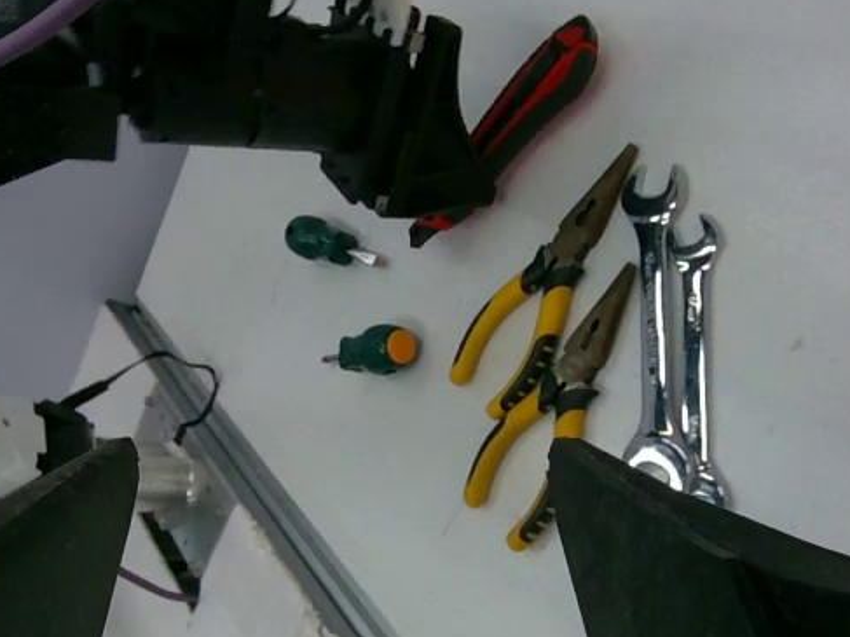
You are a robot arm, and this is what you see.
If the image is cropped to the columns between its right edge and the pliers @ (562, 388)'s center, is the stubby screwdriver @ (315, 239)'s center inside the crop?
No
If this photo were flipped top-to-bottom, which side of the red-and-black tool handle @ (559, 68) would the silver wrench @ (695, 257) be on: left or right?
Right
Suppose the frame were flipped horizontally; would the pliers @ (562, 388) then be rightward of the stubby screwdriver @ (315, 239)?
No
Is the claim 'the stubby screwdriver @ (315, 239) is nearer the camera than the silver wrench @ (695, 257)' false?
Yes
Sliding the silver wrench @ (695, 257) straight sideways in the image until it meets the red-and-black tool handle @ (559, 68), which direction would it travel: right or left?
Left
